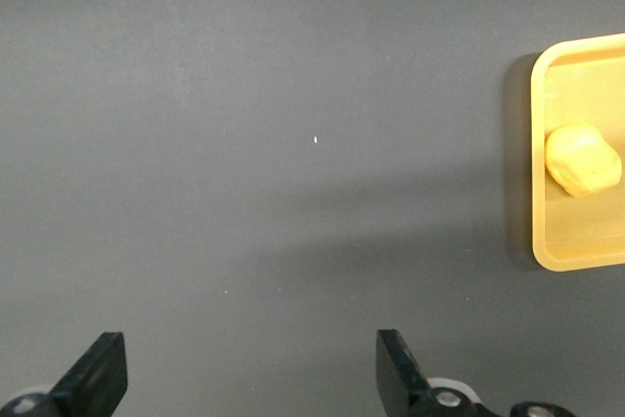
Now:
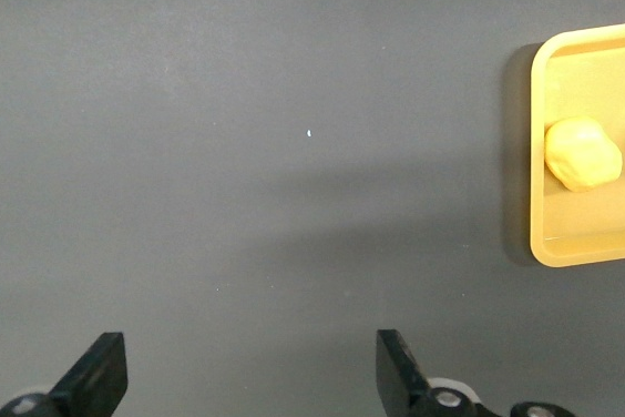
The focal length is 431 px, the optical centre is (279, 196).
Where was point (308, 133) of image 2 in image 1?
[315, 140]
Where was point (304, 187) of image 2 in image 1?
[310, 192]
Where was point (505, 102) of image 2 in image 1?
[506, 110]
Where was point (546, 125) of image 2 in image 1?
[546, 132]
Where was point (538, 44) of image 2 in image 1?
[536, 54]
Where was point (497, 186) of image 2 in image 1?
[499, 192]
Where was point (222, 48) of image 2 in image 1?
[232, 58]
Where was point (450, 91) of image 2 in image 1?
[452, 99]
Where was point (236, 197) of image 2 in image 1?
[245, 202]
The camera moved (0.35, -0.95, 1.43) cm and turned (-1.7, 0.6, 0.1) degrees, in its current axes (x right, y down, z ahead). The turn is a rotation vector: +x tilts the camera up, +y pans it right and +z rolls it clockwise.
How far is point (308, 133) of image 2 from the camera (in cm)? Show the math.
In image 1: (315, 140)
Lens distortion: small
With the camera's turn undone = (315, 140) rotated by (1.7, -0.6, -0.1) degrees = (310, 127)
Disparity in y = 127 − 133 = -6 px, too small to triangulate
Estimated depth ≈ 48.5 cm
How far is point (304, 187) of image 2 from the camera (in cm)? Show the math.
In image 1: (310, 192)
Lens distortion: small
With the camera's turn undone = (310, 192) rotated by (1.7, -0.6, -0.1) degrees = (305, 179)
Disparity in y = 179 − 187 = -8 px, too small to triangulate
Estimated depth ≈ 49.9 cm
